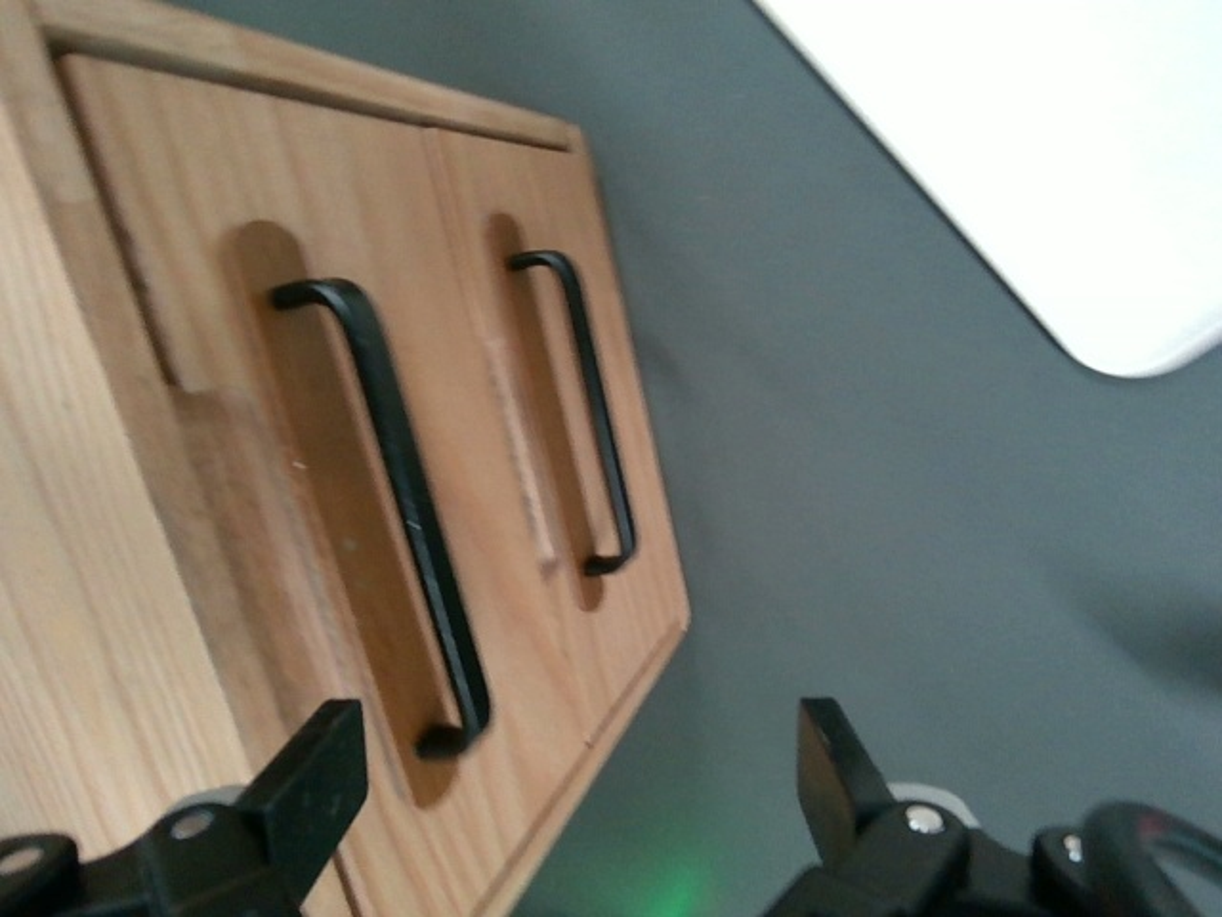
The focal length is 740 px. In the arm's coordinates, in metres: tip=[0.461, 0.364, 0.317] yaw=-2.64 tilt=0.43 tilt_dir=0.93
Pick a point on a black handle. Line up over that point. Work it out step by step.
Black handle: pixel (443, 740)
Spot straight below the gripper: (817, 389)
Gap right in the image ~ -0.084 m
Gap up in the image ~ -0.076 m
Image right, in the arm's axes = (cos(yaw), sin(yaw)) = (cos(-2.64), sin(-2.64)) = (-0.877, -0.481)
Image up, in the arm's axes = (-sin(yaw), cos(yaw)) = (0.481, -0.877)
Move = gap right * image right + gap up * image up = -0.084 * (-0.877, -0.481) + (-0.076) * (0.481, -0.877) = (0.037, 0.107) m
New position = tip + move = (0.461, 0.364) + (0.037, 0.107) = (0.498, 0.471) m
Length of the move = sqrt(0.037**2 + 0.107**2) = 0.113 m
Lined up already (within 0.02 m)? 0.113 >= 0.02, so no
